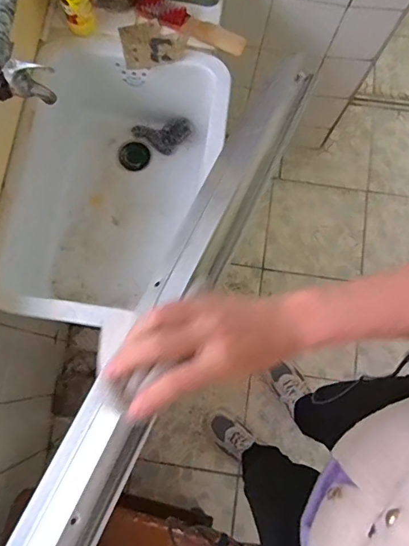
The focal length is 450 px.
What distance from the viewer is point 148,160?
3.274 ft

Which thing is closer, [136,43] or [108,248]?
[136,43]

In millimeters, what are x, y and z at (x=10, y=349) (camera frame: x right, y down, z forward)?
(-417, 164, 930)

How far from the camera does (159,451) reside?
1.358 meters

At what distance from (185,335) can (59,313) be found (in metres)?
0.417

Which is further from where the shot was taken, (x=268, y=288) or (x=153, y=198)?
(x=268, y=288)

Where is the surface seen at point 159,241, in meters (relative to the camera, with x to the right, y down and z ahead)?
(-0.097, -0.066, 0.935)

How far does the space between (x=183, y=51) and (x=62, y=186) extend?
370mm

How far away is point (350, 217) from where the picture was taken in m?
1.541

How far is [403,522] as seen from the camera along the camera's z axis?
29.7 centimetres

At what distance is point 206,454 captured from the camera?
4.447 feet

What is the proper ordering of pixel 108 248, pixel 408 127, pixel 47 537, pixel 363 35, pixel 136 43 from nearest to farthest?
pixel 47 537, pixel 136 43, pixel 108 248, pixel 363 35, pixel 408 127

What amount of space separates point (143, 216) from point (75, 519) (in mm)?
685

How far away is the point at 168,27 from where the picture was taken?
2.738 feet

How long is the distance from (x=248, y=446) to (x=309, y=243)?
26.37 inches

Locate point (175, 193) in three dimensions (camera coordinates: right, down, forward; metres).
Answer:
(-0.064, -0.169, 0.949)

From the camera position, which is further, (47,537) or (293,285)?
(293,285)

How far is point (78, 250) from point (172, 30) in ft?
1.535

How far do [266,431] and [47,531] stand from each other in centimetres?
112.4

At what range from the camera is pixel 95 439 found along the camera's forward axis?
35.8 cm

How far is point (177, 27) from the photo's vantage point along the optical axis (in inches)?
32.91

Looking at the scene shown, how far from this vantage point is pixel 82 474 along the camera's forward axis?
1.146 ft

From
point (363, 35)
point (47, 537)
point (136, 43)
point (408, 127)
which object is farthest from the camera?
point (408, 127)
